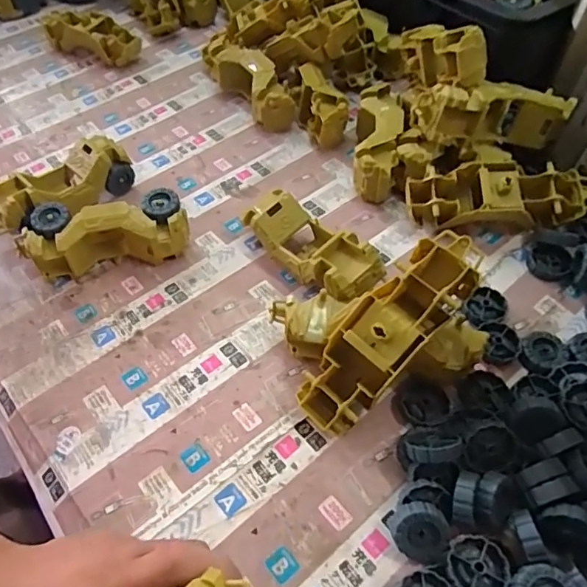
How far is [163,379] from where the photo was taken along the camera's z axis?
44.4 centimetres

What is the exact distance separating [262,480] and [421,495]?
118mm

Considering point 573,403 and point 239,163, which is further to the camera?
point 239,163

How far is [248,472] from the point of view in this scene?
399 mm

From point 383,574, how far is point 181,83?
0.686m

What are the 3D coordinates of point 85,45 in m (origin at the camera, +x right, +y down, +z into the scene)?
(-0.339, -0.397, 0.799)

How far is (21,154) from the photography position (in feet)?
2.098

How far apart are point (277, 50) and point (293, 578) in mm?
621

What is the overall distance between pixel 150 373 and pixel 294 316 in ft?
0.469

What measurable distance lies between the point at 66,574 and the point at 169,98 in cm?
64.7

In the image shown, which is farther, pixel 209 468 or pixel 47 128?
pixel 47 128

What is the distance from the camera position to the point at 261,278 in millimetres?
523

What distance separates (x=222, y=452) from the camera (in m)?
0.406

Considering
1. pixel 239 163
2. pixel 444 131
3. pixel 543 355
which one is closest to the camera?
pixel 543 355

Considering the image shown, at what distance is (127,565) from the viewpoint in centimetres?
25.9

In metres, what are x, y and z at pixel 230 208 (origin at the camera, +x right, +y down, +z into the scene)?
(-0.077, -0.097, 0.588)

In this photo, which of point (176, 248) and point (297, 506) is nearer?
point (297, 506)

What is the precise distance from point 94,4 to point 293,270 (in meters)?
0.754

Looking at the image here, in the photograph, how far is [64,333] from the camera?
46.9 centimetres

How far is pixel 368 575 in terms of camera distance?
1.198 feet

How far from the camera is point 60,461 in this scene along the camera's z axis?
1.293 feet

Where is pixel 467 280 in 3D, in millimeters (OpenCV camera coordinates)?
(125, -8, 400)

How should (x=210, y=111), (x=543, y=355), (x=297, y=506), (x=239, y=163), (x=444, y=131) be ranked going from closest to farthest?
1. (x=297, y=506)
2. (x=543, y=355)
3. (x=444, y=131)
4. (x=239, y=163)
5. (x=210, y=111)
